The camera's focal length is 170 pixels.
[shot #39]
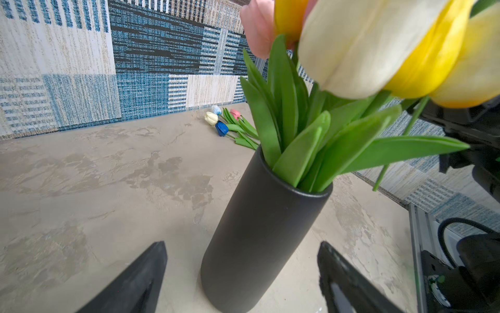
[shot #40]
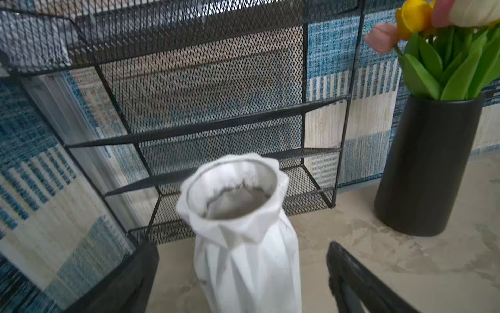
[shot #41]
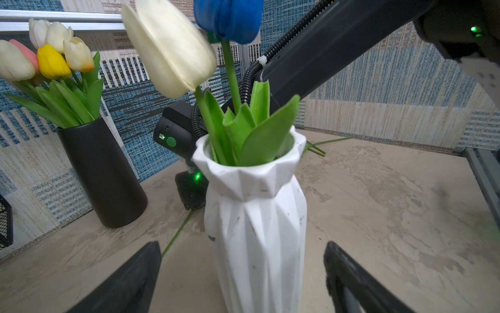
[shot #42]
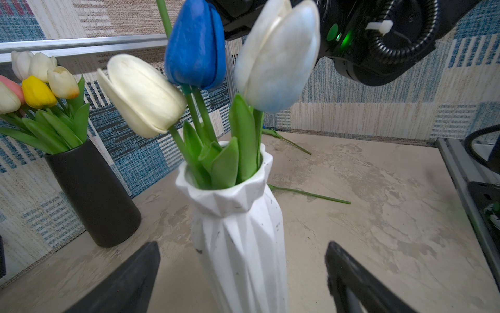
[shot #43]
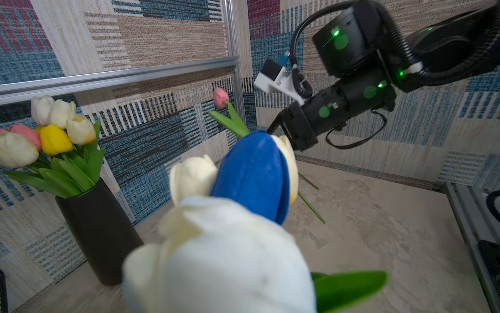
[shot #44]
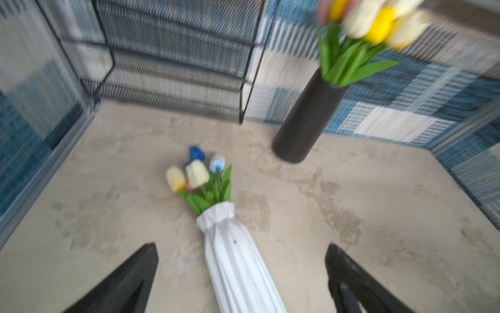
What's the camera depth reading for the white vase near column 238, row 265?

~24.6 cm

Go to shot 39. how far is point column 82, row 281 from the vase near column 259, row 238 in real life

~23.8 cm

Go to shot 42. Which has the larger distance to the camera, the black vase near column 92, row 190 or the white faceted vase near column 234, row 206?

The black vase

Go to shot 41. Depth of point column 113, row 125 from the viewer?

~48.6 cm

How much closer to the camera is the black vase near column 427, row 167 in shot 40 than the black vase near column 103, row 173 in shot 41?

9.0 cm

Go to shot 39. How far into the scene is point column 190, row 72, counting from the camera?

~59.0 cm

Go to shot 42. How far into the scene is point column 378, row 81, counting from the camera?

~18.6 cm

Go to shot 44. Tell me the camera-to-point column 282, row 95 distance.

~52.9 cm

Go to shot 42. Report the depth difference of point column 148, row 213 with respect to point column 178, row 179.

~34.0 cm

